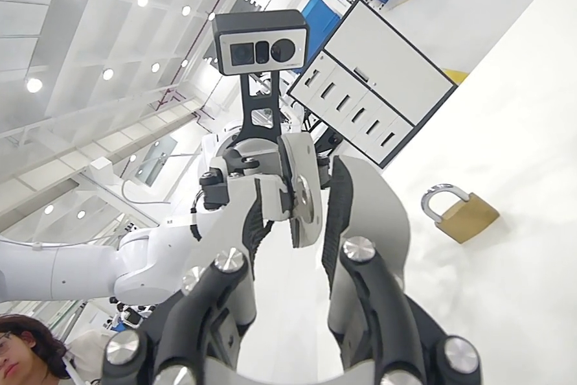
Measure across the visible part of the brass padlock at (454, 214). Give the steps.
Physical size ≈ 4.3 cm
Endpoints: (442, 231), (470, 193)
Size in the image = sqrt((470 - 442)^2 + (231 - 193)^2) = 47 px
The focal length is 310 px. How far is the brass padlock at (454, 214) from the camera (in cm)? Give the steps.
Distance from the camera = focal length * physical size / size in the image = 310 * 4.3 / 47 = 28.4 cm
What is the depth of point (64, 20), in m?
3.374
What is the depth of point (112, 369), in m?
0.066
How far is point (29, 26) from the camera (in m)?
3.064
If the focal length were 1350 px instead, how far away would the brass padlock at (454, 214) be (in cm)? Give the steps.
Distance from the camera = focal length * physical size / size in the image = 1350 * 4.3 / 47 = 123.5 cm
